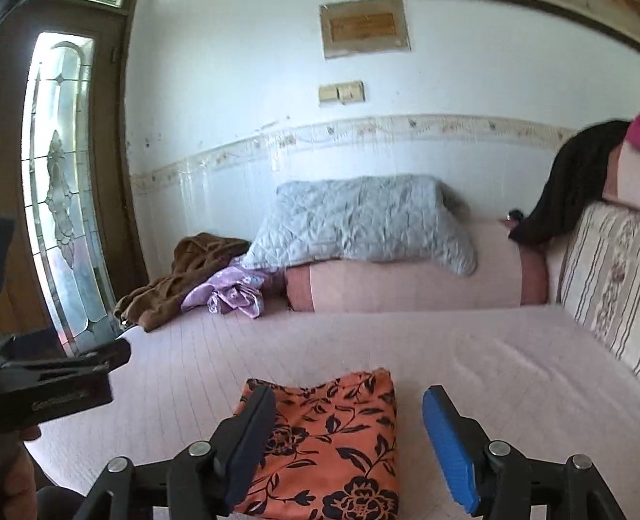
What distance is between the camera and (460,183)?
0.97 meters

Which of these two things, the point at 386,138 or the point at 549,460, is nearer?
the point at 549,460

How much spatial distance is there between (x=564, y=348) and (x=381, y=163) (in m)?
0.83

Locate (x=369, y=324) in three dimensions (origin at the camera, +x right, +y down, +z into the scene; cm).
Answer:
(12.6, 16.3, 74.6)

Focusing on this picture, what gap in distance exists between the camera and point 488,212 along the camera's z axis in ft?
3.17

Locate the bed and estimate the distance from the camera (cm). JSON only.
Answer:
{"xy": [512, 371], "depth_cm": 45.6}

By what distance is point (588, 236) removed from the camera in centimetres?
54.1

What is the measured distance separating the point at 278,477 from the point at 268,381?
11.33 inches

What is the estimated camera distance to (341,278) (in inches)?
33.68

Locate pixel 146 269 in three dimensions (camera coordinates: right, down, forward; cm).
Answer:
(-88.2, 1.6, 134.5)

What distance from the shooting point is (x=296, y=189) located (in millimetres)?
1035

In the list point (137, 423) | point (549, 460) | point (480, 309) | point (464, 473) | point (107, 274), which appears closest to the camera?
point (464, 473)

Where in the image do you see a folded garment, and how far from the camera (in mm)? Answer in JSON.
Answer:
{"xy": [329, 453], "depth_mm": 291}

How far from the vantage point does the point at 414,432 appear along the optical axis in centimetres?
36.8

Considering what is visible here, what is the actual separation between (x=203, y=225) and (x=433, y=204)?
98.4 centimetres

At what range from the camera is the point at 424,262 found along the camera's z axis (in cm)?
78.1

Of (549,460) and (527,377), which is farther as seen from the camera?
(527,377)

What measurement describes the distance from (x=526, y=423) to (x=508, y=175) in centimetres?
89.4

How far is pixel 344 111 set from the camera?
3.369 feet
